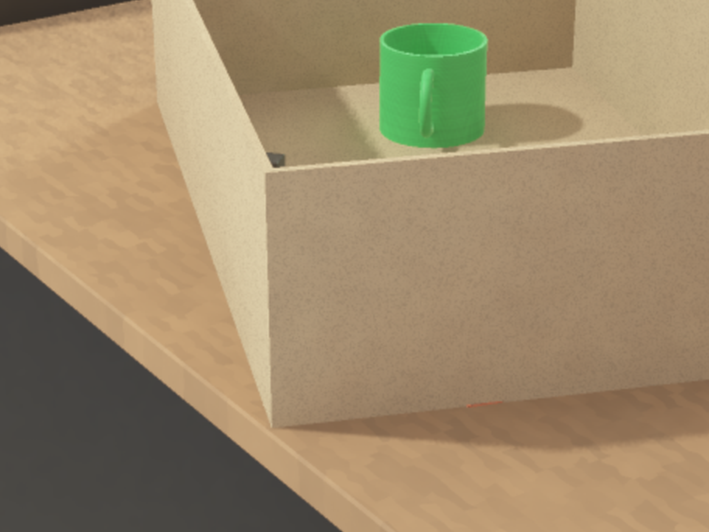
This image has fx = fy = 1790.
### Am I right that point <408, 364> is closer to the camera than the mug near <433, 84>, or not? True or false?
True

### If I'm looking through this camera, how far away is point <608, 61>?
1.60 m

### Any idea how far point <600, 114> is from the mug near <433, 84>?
0.18 m

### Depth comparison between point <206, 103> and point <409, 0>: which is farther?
Point <409, 0>

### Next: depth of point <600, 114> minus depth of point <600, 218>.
0.50 m

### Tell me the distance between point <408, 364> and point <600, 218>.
0.15 m

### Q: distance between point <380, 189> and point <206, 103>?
0.26 m

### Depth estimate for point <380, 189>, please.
1.05 m

